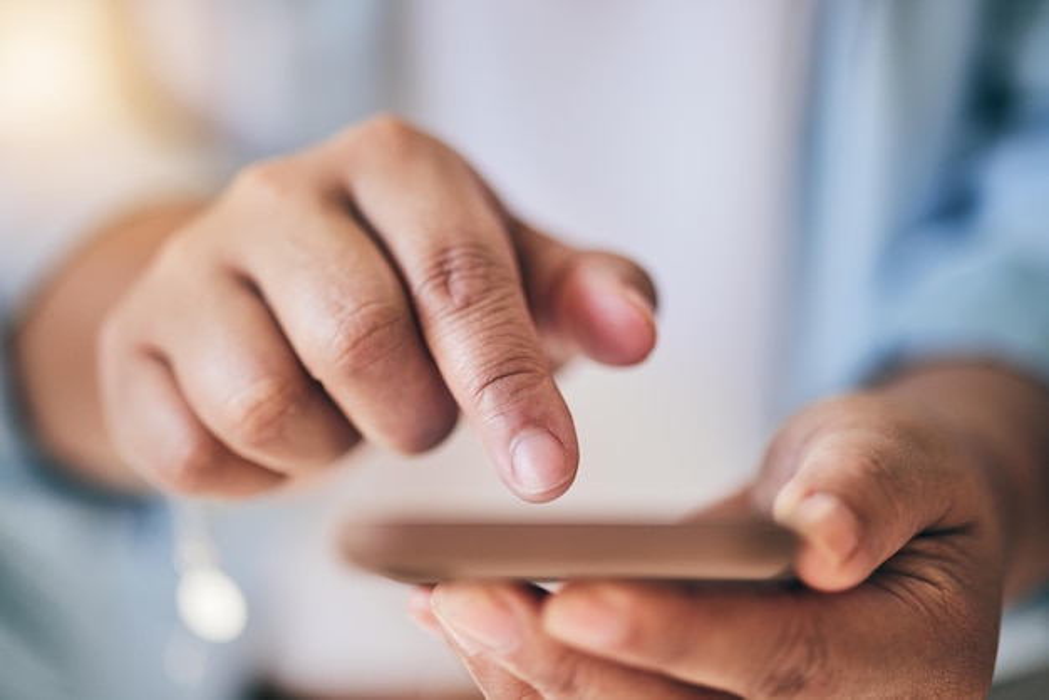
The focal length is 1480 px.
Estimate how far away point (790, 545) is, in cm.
27.3
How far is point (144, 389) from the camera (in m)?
0.366
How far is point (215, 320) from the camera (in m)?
0.351
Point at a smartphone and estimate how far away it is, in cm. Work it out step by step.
Pixel: (570, 551)
Opposite edges: (342, 548), (791, 551)
Size in pixels = √((791 − 342)² + (551 − 548)²) = 449 px
True size ≈ 7.9 cm
Distance from the camera = focal length × true size / size in pixels = 1480 × 7.9 / 449 = 26.0 cm
